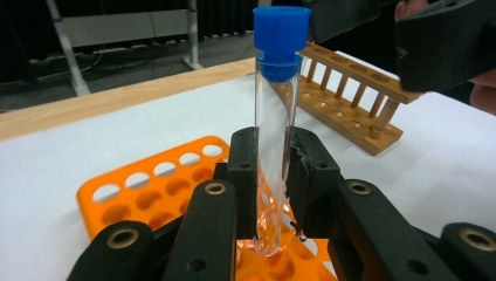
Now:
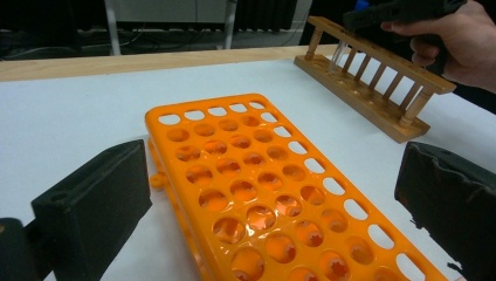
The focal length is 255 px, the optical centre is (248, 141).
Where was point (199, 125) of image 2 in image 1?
[142, 195]
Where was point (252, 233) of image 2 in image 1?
out of view
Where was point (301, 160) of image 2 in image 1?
hidden
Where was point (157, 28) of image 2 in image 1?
[119, 47]
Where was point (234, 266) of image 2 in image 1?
out of view
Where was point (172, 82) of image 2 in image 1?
[121, 127]
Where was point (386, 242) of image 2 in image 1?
out of view
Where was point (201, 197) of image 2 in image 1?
out of view
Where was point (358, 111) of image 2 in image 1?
[328, 125]
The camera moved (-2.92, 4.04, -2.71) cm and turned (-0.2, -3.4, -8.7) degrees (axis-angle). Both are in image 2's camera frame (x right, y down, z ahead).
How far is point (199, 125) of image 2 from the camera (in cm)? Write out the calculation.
In image 1: (142, 195)
Lens distortion: small
Without the rotation = (142, 195) rotated by (0.2, 3.4, 8.7) degrees = (153, 178)
Parallax in y = 178 - 125 = 53 px
Pixels from centre = 178 - 141 = 37 px
Depth = (focal length * move down - pixels from centre * move ahead) / parallax = (255 * 4.04 - 37 * (-2.71)) / 53 = (1030.2 - (-100.27)) / 53 = 1130.47 / 53 = 21.3 cm
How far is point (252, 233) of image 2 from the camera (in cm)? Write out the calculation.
In image 1: out of view, so can't triangulate
Estimated depth ≈ 14.9 cm
